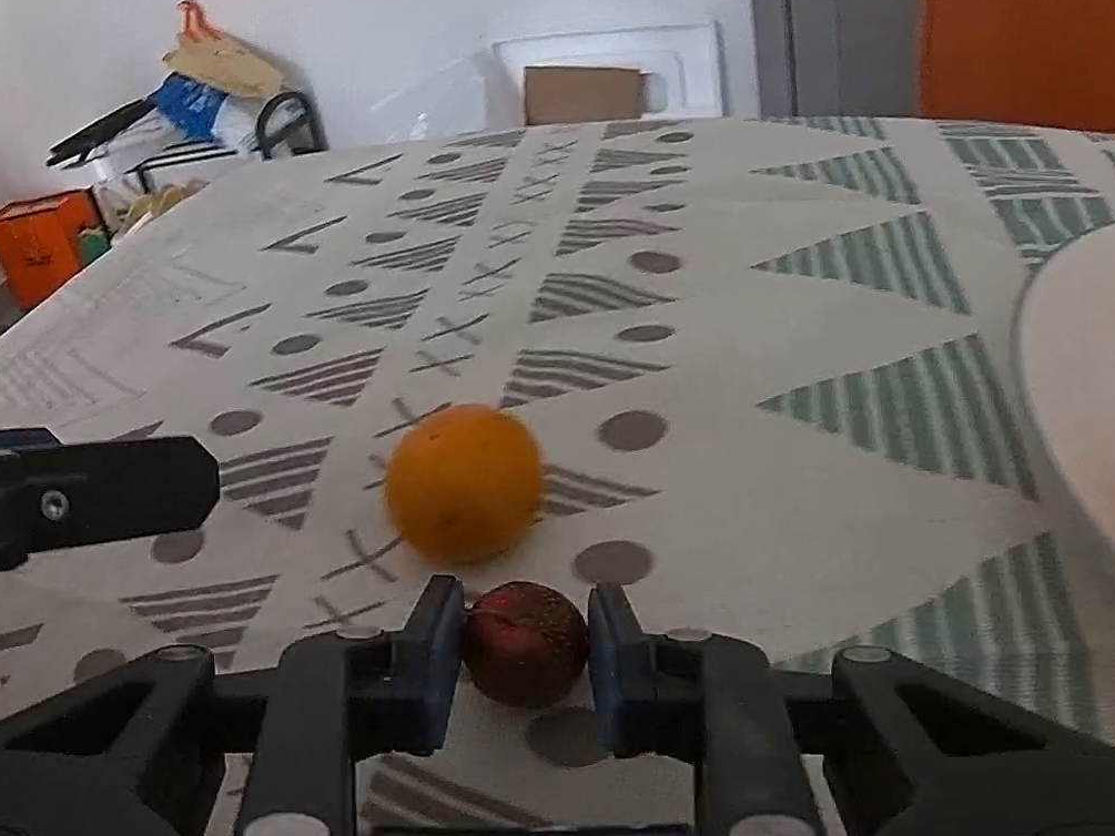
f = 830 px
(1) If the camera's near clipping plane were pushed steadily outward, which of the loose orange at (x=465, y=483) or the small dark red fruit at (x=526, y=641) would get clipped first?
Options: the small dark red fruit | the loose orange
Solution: the small dark red fruit
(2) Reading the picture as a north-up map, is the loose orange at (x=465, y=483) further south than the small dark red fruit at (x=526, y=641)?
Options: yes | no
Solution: no
